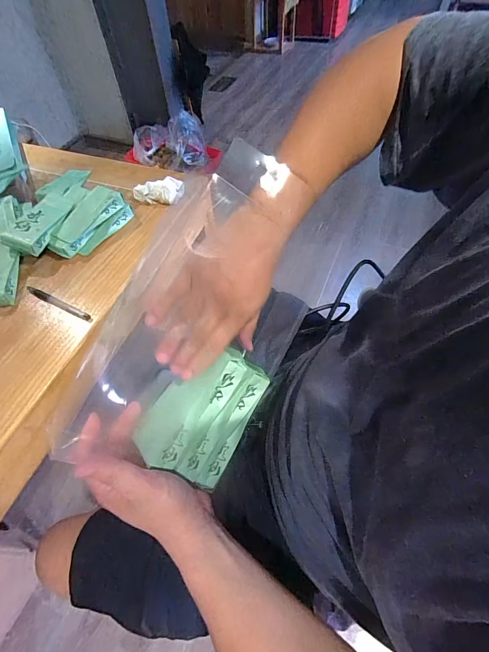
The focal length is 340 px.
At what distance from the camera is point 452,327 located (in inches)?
8.41

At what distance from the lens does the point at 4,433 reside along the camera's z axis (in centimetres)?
41.9

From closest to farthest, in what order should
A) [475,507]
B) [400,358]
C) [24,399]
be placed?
[475,507] < [400,358] < [24,399]

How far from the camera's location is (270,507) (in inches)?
16.75

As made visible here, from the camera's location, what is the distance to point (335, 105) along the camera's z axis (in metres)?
0.32

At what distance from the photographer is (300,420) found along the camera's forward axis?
340 millimetres

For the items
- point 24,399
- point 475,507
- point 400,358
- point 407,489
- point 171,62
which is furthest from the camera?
point 171,62

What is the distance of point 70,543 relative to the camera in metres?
0.48

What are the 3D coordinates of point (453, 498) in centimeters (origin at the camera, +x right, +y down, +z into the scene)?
(10.8, 8.9, 17.4)

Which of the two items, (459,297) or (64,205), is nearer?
(459,297)

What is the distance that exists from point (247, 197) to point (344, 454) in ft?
0.81

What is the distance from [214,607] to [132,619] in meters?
0.26

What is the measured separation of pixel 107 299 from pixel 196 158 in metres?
1.57

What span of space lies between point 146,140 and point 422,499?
7.405ft

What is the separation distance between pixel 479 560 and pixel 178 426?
0.24m

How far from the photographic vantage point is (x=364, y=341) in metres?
0.34

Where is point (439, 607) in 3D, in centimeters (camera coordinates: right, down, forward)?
(10.1, 14.6, 17.4)

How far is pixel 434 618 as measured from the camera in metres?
0.18

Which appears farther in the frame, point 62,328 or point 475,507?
point 62,328

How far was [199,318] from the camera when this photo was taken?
12.77 inches

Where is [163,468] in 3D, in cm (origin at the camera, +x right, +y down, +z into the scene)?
(-7.5, 13.3, 31.4)

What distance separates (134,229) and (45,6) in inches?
86.65

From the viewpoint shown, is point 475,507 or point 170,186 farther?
point 170,186
